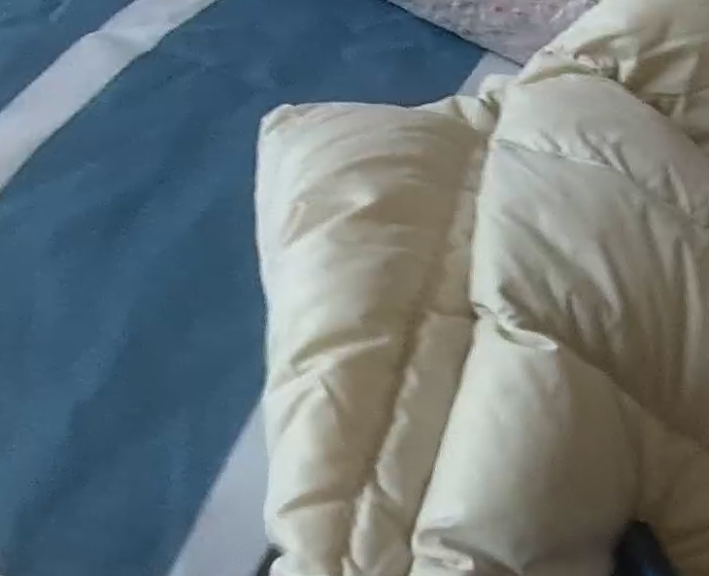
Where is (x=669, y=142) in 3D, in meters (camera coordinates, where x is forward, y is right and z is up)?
(0.121, 0.070, 0.036)

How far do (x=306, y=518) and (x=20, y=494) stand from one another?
3.13 inches

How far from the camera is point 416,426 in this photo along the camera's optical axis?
3.56 inches

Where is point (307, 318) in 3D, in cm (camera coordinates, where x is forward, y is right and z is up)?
(10.0, -0.8, -0.5)

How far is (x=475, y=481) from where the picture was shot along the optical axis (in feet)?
0.267

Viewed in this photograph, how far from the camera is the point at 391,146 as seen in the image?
4.73 inches

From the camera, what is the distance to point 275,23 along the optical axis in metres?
0.215

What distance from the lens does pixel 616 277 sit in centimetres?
10.3

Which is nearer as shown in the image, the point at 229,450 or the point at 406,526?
the point at 406,526

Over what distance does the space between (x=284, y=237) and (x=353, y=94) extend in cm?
10.3

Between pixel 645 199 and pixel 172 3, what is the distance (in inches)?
7.60

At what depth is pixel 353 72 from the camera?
20.6 cm

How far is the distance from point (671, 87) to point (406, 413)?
0.358 feet

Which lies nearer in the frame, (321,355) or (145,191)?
(321,355)

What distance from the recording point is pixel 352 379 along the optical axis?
9.3 cm

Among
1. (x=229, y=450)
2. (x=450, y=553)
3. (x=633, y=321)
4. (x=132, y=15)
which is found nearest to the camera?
(x=450, y=553)

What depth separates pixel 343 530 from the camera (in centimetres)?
8.3

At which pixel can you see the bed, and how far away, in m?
(14,302), 0.141 m
